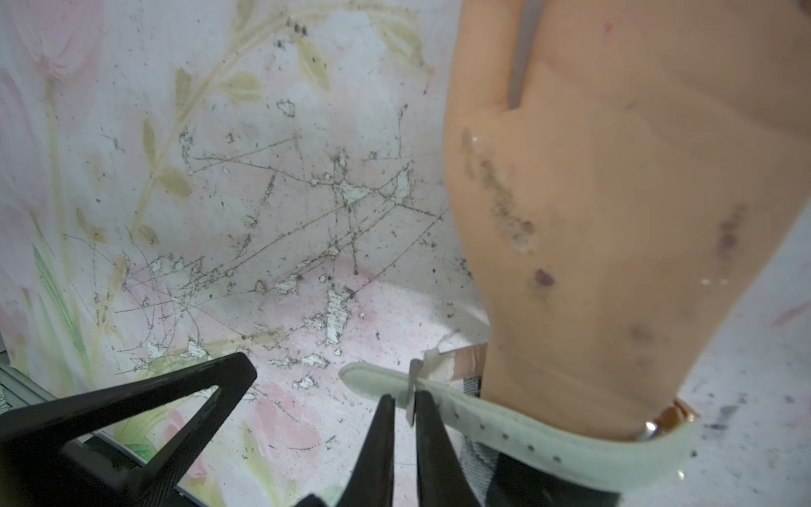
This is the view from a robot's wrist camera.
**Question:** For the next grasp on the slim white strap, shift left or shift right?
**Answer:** right

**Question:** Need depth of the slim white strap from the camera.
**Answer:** roughly 7.5 cm

